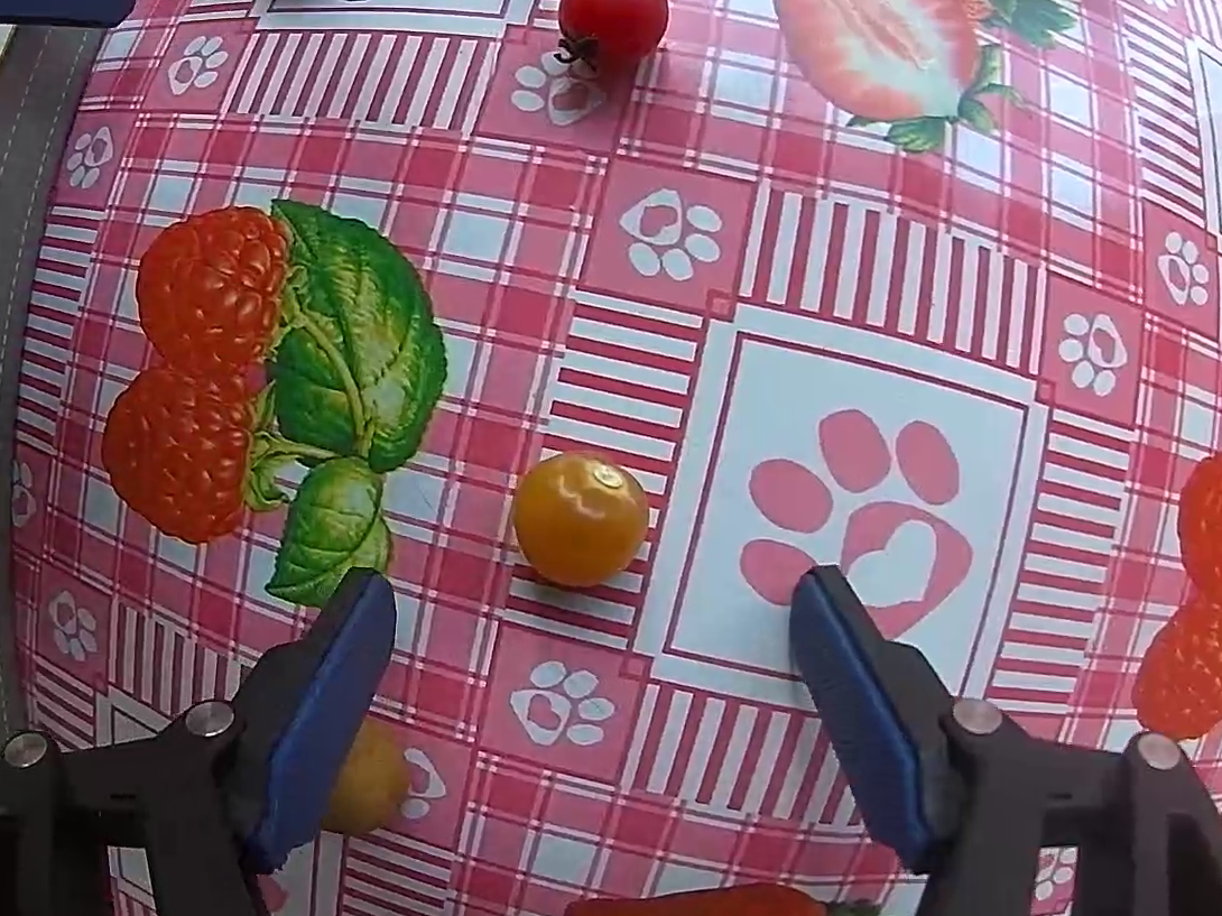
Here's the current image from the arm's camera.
Query: If the arm reached for the image centre instead of the yellow fruit at (367,776), which way would it need to shift to reach the yellow fruit at (367,776), left or right?
Result: Left
Query: Which way, left or right, would the orange tomato at (582,520) travel in the picture if someone kicked it straight at the yellow fruit at (367,776)?
Result: Left
